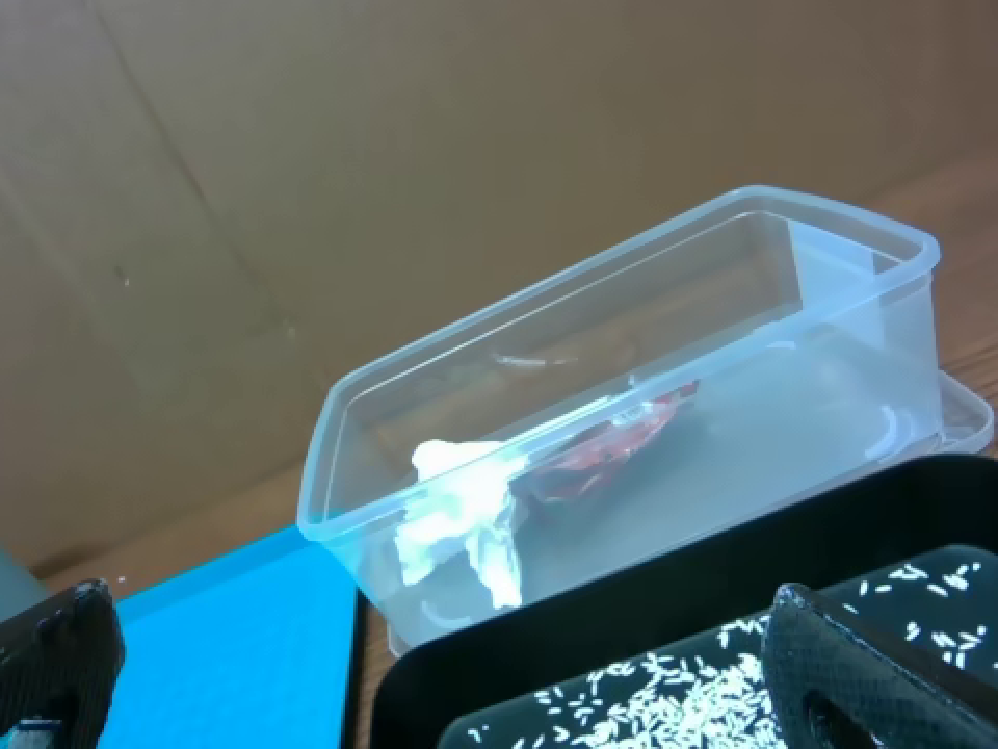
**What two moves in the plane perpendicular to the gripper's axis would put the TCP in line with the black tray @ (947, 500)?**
Right: 0.199m, then down: 0.084m.

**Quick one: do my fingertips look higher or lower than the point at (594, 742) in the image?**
Higher.

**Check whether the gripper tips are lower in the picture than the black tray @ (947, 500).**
Yes.

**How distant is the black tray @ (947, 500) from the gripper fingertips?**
~0.263m.

